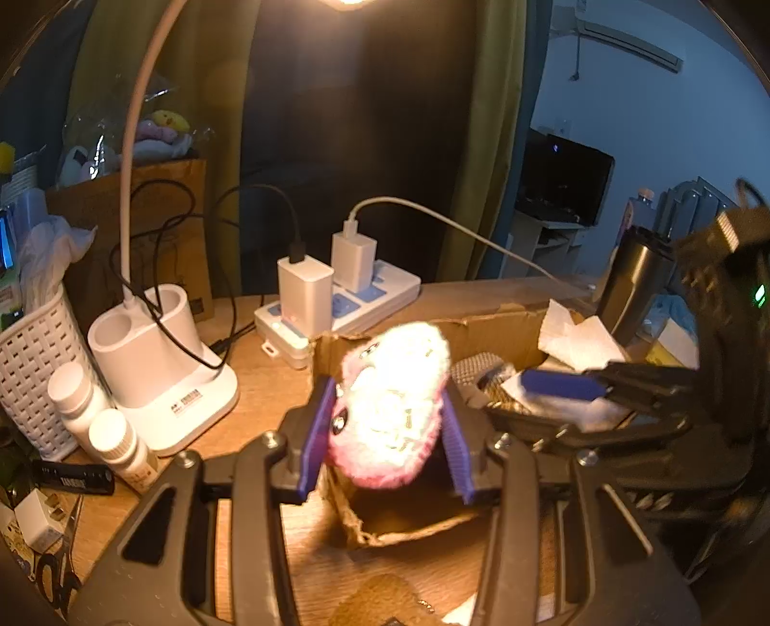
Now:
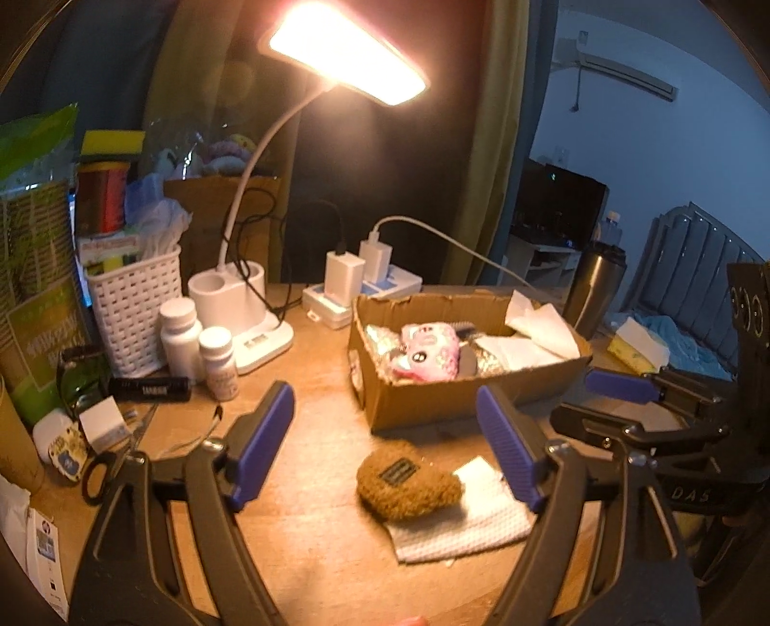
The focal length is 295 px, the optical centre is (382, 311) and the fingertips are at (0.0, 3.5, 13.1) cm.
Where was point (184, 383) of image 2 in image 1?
[101, 474]
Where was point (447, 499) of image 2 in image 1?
out of view
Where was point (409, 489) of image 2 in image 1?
out of view
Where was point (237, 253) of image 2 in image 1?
[154, 276]
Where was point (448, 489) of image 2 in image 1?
out of view
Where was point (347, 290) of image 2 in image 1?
[309, 315]
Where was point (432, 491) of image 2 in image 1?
out of view
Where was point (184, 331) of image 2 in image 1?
[77, 415]
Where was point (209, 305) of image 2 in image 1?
[114, 362]
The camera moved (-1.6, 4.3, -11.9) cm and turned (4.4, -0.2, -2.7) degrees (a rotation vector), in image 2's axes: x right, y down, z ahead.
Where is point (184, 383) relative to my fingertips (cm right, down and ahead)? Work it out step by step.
Match in image 1: (101, 474)
Lens distortion: too large to triangulate
Estimated depth ~ 21.3 cm
Right of the camera ~ -17.7 cm
Down from the camera ~ 6.4 cm
From the fingertips = (right, down, depth) - fingertips = (-17.7, 6.4, 21.3) - (0.0, 3.5, 13.1) = (-17.7, 2.9, 8.2) cm
Between the fingers? no
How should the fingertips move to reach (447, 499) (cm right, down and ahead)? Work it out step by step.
Match in image 1: out of view, so can't triangulate
Estimated depth ~ 15.6 cm
Right of the camera ~ 4.1 cm
Down from the camera ~ 11.9 cm
From the fingertips = (right, down, depth) - fingertips = (4.1, 11.9, 15.6) - (0.0, 3.5, 13.1) = (4.1, 8.4, 2.5) cm
Between the fingers? no
